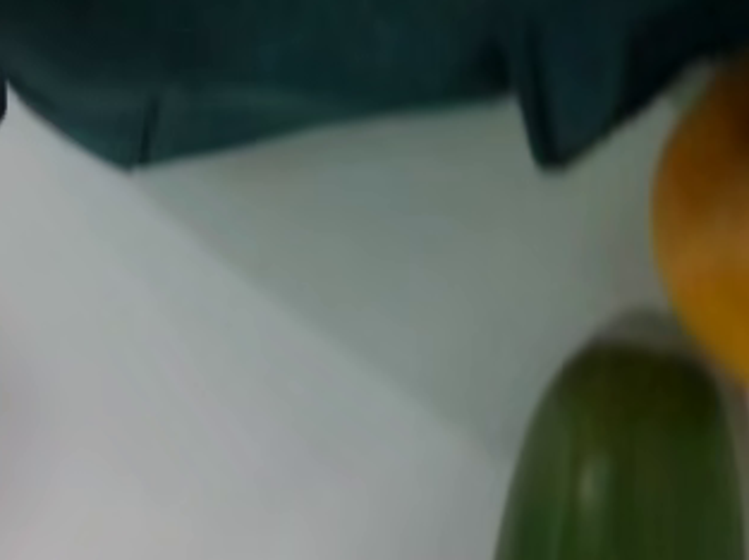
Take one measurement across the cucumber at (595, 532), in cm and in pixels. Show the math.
Actual size ≈ 4.5 cm
Opposite edges: (500, 525), (746, 545)
Apparent size = √((746 − 500)² + (545 − 525)²) = 247 px
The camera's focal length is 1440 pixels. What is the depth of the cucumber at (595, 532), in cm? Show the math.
Depth = focal length × actual size ÷ apparent size = 1440 × 4.5 ÷ 247 = 26.2 cm
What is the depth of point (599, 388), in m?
0.264
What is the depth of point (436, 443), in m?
0.309
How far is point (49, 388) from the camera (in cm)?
31.8
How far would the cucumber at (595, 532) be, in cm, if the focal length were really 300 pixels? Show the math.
Depth = focal length × actual size ÷ apparent size = 300 × 4.5 ÷ 247 = 5.5 cm
